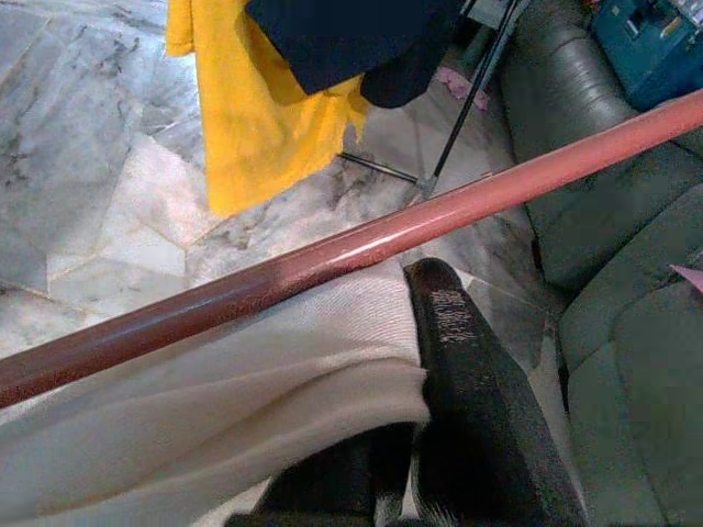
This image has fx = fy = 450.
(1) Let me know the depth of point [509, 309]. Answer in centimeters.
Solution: The camera is 107.0 centimeters from point [509, 309].
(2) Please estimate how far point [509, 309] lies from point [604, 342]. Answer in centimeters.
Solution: About 23.9 centimeters, straight-line.
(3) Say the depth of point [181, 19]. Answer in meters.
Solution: I'd estimate 0.522 meters.
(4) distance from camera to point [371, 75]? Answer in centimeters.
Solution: 70.3 centimeters, roughly.
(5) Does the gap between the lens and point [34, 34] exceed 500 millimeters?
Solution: yes
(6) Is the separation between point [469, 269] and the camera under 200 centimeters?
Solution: yes
